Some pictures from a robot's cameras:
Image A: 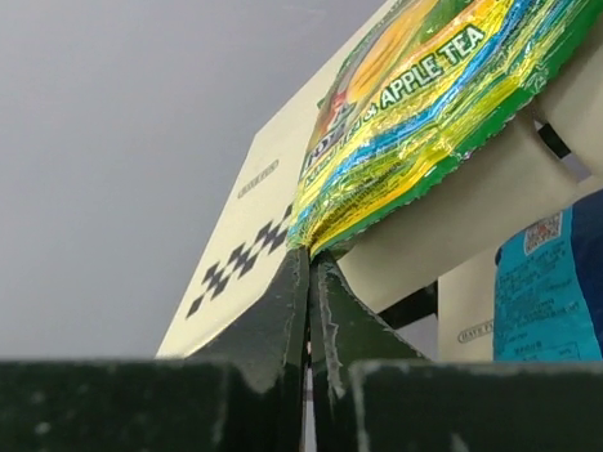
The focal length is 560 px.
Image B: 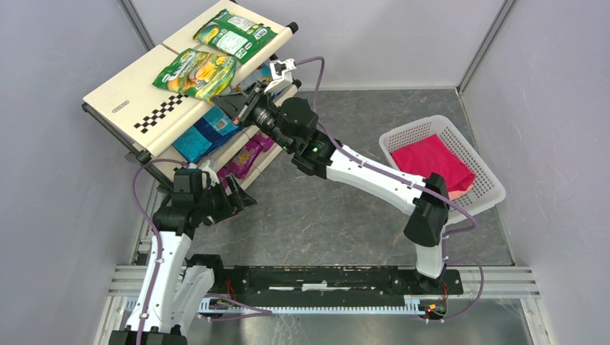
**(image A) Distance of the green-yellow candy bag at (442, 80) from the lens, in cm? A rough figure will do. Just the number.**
12

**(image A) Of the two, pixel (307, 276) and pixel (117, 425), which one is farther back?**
pixel (307, 276)

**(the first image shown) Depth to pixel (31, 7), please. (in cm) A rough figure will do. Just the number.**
46

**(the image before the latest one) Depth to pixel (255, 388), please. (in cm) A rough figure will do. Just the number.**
4

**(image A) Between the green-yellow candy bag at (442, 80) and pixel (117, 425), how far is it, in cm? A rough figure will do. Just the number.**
11

